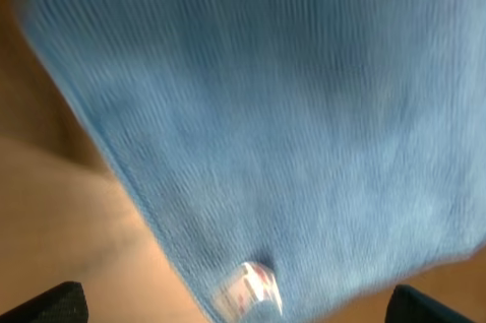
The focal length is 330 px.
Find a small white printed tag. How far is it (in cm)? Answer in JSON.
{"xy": [249, 288], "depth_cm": 16.3}
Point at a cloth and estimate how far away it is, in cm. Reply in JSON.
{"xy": [322, 131], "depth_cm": 13.0}
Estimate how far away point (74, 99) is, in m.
0.107
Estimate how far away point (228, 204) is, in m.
0.137
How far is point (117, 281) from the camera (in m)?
0.146
